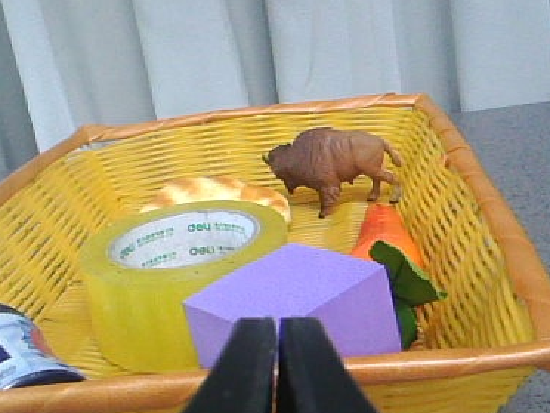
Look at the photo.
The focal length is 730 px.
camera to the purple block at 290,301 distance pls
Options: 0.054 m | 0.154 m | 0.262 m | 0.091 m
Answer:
0.262 m
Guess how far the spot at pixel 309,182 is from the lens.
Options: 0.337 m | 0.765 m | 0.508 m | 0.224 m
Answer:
0.508 m
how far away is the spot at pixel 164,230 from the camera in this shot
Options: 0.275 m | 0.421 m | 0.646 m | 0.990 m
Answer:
0.421 m
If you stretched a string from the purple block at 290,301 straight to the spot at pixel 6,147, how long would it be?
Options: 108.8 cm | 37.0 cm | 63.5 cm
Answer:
63.5 cm
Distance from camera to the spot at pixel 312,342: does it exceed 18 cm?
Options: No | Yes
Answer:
No
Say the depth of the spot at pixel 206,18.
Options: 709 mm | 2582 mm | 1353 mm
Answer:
709 mm
